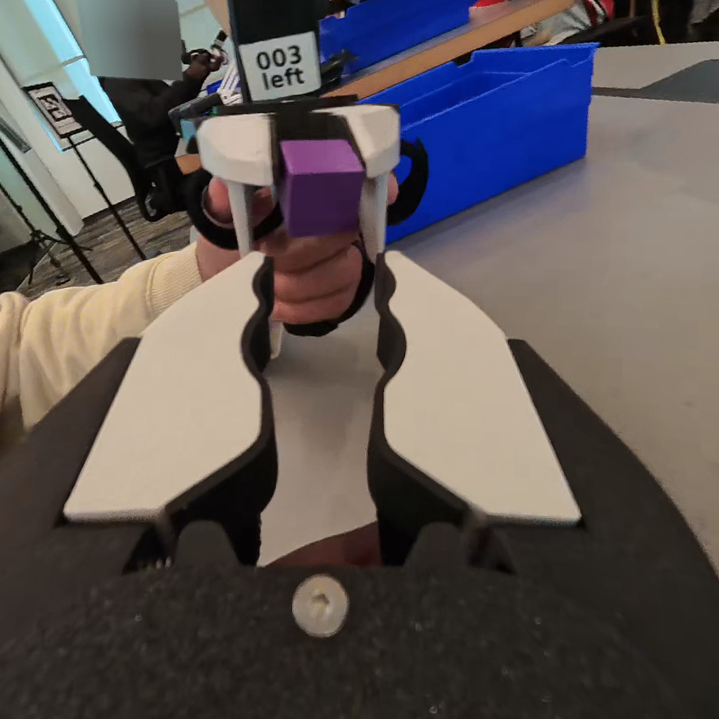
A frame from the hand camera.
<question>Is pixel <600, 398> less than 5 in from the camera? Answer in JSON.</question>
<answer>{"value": false}</answer>
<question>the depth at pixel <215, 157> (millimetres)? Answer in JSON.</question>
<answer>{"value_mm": 130}</answer>
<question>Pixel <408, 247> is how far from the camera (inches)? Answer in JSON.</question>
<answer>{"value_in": 17}</answer>
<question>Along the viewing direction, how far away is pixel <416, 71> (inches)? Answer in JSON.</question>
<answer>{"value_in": 28}</answer>
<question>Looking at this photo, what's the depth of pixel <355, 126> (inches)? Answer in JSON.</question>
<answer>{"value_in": 5}</answer>
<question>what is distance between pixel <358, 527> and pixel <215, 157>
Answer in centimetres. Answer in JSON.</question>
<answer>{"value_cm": 18}</answer>
